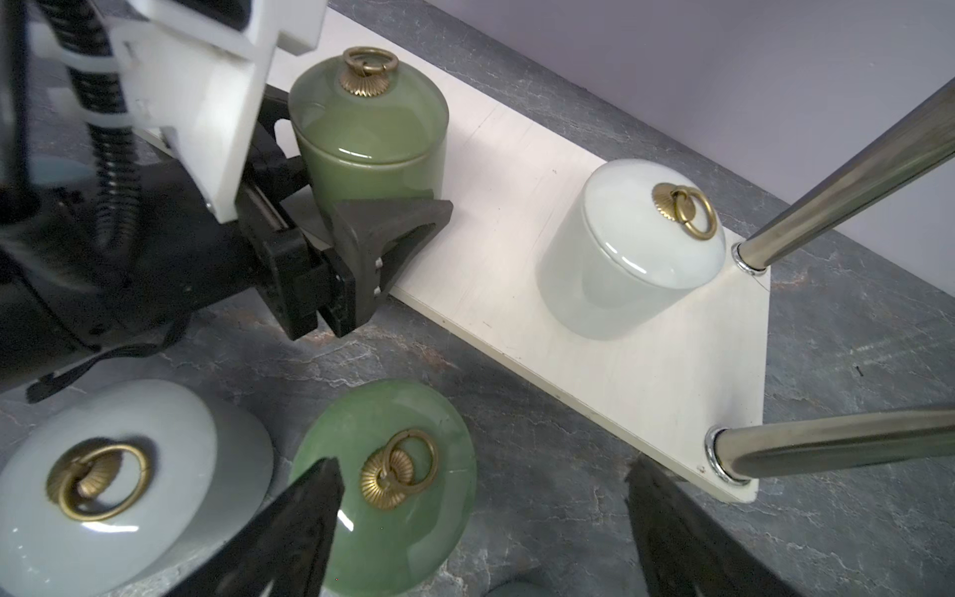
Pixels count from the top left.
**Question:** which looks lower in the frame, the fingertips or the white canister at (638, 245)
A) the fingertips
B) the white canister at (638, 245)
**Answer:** A

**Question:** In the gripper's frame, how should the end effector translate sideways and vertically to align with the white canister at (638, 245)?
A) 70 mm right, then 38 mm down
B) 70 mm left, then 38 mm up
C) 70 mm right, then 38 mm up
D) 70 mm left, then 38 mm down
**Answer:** C

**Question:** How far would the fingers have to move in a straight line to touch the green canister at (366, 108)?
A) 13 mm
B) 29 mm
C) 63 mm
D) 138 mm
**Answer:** D

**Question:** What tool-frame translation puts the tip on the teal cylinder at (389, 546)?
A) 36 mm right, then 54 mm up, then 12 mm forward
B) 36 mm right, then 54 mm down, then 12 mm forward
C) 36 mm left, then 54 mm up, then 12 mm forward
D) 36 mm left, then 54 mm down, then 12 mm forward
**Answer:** D

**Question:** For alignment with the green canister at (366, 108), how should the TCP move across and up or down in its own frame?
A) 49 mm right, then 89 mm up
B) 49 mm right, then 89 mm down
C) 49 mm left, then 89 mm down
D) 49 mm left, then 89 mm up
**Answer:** D

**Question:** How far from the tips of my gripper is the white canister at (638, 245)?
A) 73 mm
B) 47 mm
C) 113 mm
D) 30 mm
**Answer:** C

